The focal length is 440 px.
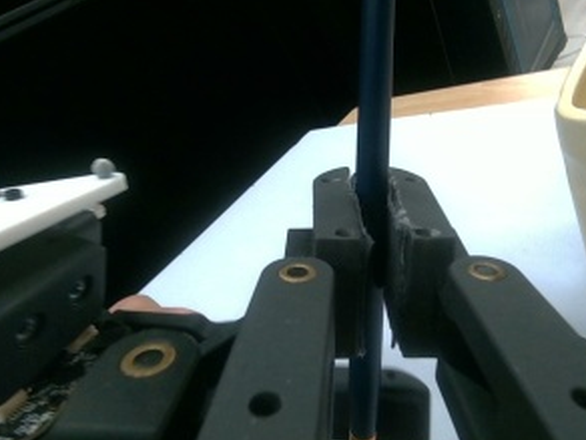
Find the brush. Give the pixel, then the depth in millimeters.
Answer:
[376, 99], 95 millimeters

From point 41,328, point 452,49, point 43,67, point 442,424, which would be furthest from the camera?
point 452,49

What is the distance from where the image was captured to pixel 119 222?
1081mm

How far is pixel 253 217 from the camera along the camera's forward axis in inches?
18.92

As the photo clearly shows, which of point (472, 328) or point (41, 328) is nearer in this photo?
point (472, 328)

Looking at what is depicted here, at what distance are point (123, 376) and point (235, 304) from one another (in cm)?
31.7

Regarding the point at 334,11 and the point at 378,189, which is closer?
the point at 378,189

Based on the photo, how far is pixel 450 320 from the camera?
2.97 inches

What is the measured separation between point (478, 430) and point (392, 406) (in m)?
0.053

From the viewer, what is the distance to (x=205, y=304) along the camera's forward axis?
394mm

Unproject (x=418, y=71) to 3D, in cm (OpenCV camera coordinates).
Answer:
(41.7, -49.3, 141.0)

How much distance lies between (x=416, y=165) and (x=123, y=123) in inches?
34.91

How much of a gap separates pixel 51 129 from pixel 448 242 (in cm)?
108.2

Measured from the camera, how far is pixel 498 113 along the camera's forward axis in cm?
38.8

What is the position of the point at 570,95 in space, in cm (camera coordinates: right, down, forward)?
(10.1, -4.5, 14.9)

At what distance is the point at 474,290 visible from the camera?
6.7 centimetres

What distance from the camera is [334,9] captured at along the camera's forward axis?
1.386 m

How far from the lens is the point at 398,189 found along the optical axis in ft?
0.327
